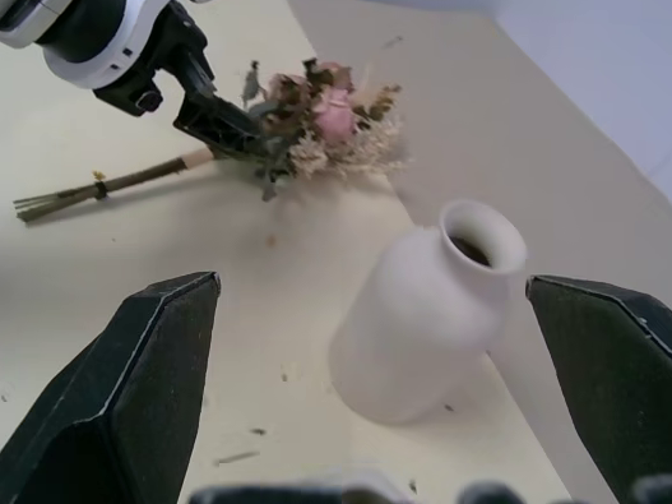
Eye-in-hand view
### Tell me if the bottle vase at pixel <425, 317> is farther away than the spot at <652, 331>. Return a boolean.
true

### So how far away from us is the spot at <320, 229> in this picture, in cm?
42.6 centimeters

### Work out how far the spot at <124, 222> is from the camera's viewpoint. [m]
0.368 meters

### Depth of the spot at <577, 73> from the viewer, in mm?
731 millimeters

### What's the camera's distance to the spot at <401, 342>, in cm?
27.3 centimeters

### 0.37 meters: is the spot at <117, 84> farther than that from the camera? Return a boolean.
false

